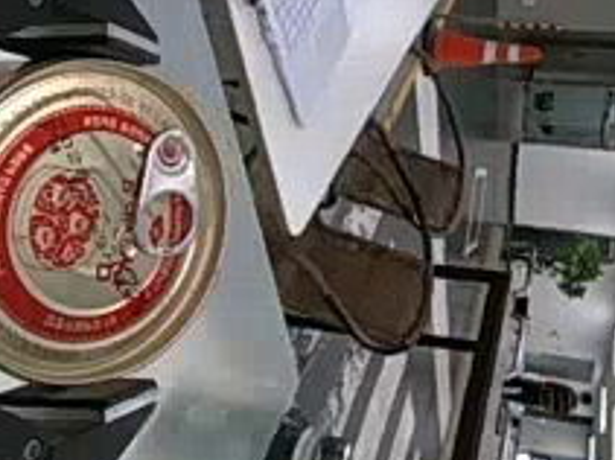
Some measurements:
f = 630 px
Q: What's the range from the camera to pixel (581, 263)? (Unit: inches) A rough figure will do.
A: It's 352 inches away.
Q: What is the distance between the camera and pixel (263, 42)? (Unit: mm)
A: 781 millimetres from the camera.
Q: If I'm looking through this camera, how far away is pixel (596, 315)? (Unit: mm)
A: 8988 millimetres, roughly.
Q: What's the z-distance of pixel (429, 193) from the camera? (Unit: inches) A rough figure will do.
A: 76 inches or so.
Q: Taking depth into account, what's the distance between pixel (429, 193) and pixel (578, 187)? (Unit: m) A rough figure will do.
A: Around 8.79 metres, point to point.
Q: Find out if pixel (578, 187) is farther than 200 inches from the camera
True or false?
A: true
